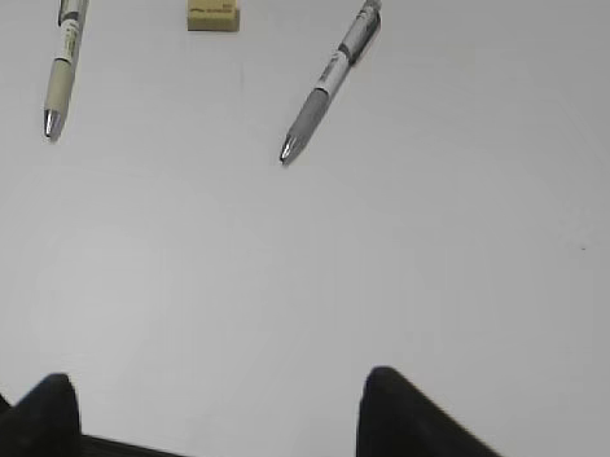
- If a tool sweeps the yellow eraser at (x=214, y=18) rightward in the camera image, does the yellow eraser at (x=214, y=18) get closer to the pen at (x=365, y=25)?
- Yes.
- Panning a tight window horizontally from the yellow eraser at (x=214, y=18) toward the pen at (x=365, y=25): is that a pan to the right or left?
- Right.
